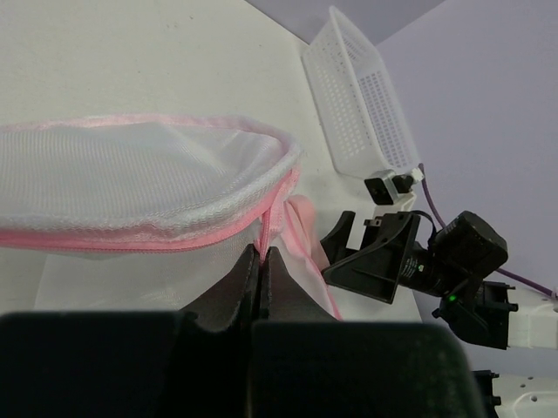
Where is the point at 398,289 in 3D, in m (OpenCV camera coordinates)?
(0.254, 0.165, 0.714)

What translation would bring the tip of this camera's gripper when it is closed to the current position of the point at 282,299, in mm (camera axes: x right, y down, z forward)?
(7, 5, -62)

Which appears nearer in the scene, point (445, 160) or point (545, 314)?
point (545, 314)

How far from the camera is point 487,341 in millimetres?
392

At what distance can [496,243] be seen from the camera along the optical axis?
1.204ft

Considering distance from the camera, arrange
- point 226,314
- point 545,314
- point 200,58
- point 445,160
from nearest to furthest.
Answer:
point 226,314 → point 545,314 → point 200,58 → point 445,160

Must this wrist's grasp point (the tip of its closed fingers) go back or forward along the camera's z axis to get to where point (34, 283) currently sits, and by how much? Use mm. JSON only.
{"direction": "forward", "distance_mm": 82}

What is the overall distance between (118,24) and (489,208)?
0.741 meters

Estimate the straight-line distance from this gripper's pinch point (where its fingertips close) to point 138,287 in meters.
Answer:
0.182

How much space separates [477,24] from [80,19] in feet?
2.484

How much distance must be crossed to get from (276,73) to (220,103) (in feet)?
0.650

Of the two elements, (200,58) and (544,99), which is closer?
(200,58)

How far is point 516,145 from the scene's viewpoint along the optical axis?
2.246ft

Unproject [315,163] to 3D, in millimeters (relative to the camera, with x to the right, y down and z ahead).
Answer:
(66, -85, 606)

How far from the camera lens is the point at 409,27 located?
799 millimetres

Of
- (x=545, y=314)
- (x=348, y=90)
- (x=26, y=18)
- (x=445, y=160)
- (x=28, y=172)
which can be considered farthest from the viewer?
(x=445, y=160)

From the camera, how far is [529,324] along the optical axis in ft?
1.262

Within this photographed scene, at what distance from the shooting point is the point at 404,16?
76.8 cm

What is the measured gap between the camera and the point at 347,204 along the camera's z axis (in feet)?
2.141

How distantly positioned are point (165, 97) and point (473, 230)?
37.3 centimetres

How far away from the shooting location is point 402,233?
0.373 m

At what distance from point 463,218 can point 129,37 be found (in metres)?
0.422

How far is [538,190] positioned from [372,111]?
383mm

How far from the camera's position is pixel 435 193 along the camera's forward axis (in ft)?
2.566

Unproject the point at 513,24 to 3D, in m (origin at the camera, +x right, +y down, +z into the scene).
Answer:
(0.473, -0.375, 0.679)

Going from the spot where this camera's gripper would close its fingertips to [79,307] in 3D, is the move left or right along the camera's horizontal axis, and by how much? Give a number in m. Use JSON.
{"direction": "left", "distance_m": 0.139}

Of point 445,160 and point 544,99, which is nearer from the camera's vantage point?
point 544,99
